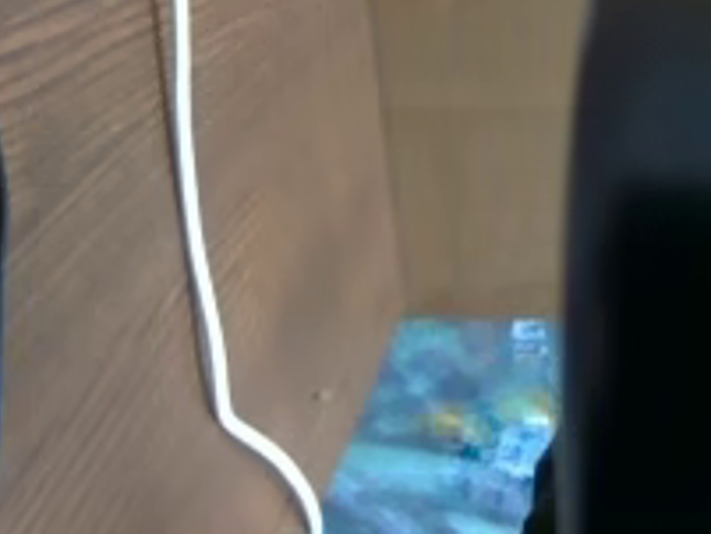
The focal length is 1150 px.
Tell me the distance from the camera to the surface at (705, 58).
2.0 inches
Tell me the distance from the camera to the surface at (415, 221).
41.3 inches
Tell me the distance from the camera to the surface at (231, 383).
27.5 inches
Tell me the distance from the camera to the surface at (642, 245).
1.8 inches
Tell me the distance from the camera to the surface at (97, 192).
21.7 inches
